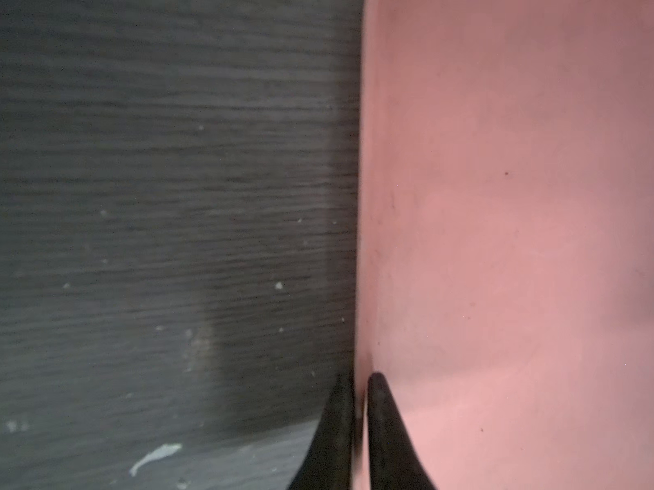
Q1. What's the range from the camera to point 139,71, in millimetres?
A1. 71 mm

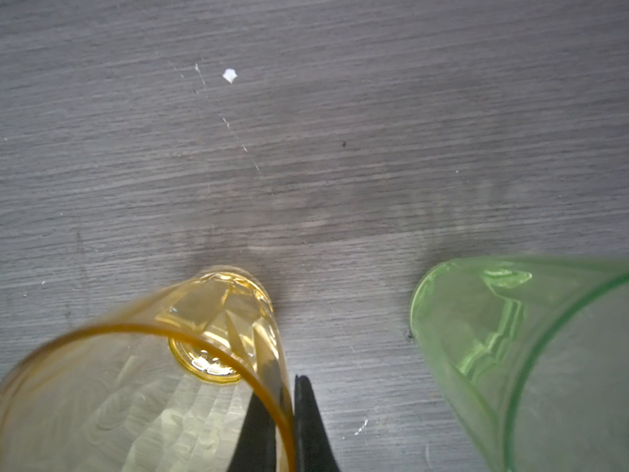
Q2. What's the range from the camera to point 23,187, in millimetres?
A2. 148 mm

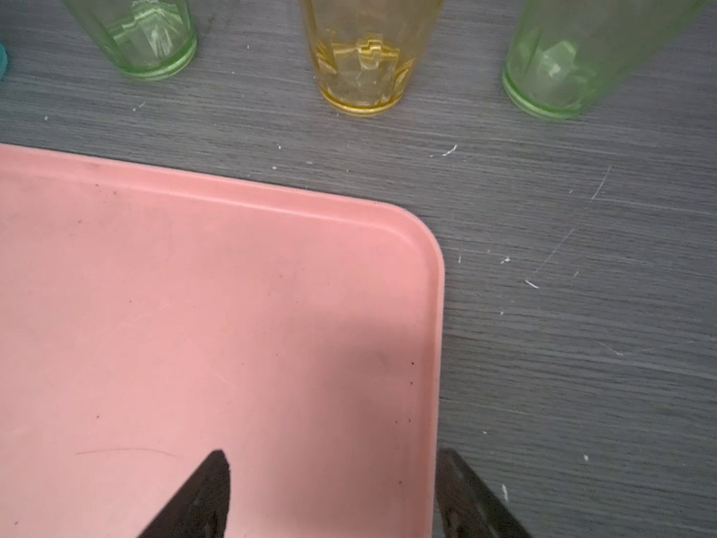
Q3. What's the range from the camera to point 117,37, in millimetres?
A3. 187 mm

